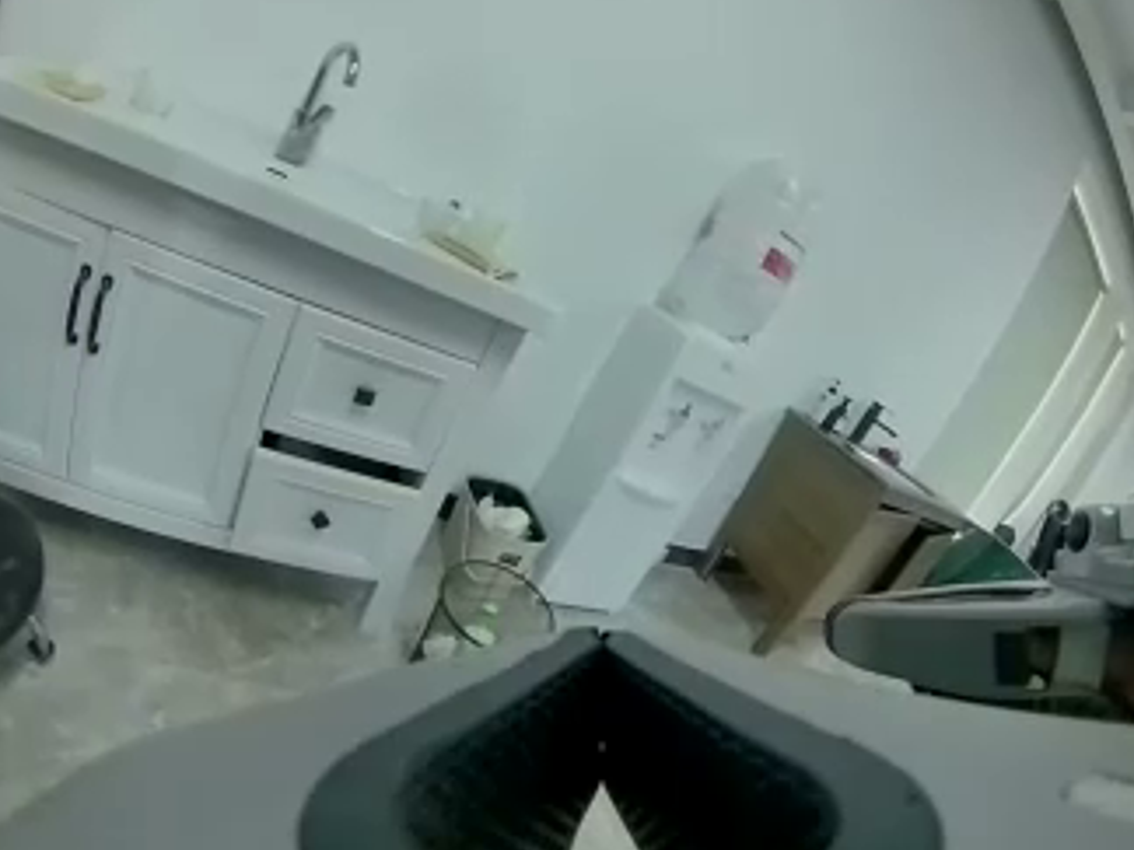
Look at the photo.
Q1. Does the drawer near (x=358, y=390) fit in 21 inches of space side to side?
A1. yes

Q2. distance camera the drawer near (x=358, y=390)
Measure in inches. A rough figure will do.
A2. around 31 inches

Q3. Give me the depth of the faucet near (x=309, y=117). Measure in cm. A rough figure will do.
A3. around 89 centimetres

